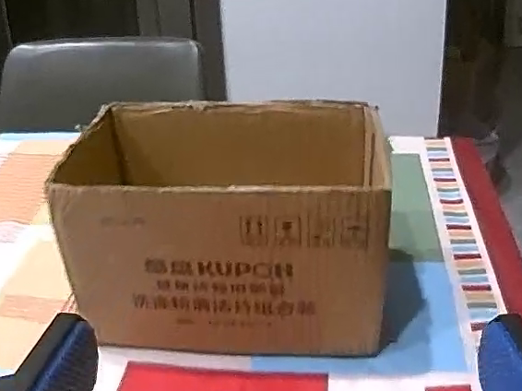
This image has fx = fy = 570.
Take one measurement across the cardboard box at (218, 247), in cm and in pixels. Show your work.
Actual size: about 20.7 cm
Opposite edges: (217, 351), (220, 103)
Size in the image = sqrt((220 - 217)^2 + (351 - 103)^2) = 248 px
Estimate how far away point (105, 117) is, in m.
0.480
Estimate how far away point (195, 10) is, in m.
1.489
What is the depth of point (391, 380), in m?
0.400
